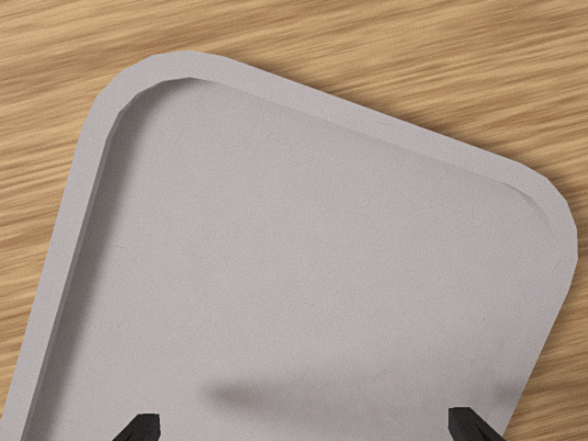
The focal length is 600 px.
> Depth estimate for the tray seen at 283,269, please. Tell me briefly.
That's 0.181 m.
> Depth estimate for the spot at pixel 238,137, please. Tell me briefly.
That's 0.171 m.
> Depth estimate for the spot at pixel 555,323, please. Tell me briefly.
That's 0.196 m.
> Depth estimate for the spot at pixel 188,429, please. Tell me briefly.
That's 0.190 m.
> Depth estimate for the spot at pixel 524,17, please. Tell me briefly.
That's 0.174 m.
